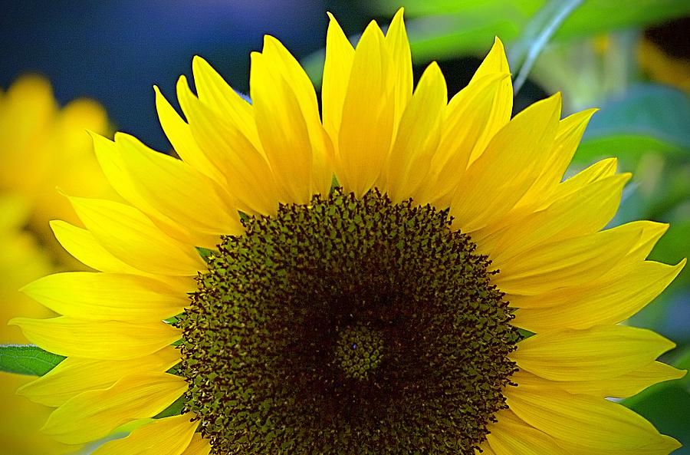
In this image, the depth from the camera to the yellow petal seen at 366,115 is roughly 38 cm.
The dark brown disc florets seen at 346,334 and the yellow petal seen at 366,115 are 7 cm apart.
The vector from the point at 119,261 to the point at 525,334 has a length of 13 cm.
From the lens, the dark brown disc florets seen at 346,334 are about 41 cm away.
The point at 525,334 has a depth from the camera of 41 cm.
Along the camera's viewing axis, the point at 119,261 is 40 cm out.
